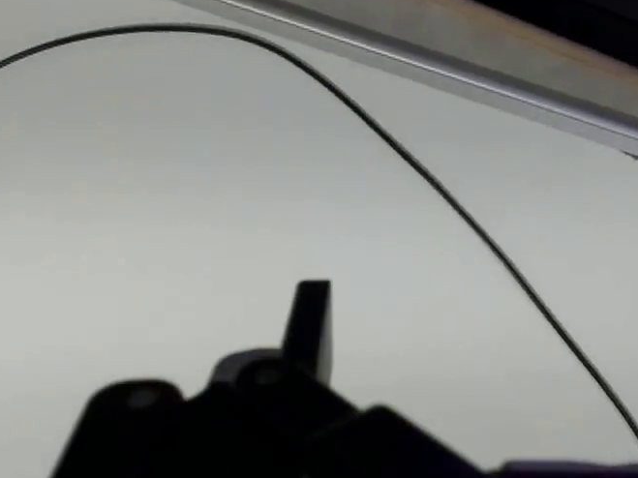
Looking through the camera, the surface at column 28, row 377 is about 56.8cm away.
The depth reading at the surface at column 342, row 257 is 50.9cm.
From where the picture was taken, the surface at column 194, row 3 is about 50.8cm away.
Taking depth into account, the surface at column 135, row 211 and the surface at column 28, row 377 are 15.5cm apart.
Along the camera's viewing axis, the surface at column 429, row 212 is 49.3cm out.
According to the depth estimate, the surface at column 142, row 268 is 54.0cm from the camera.
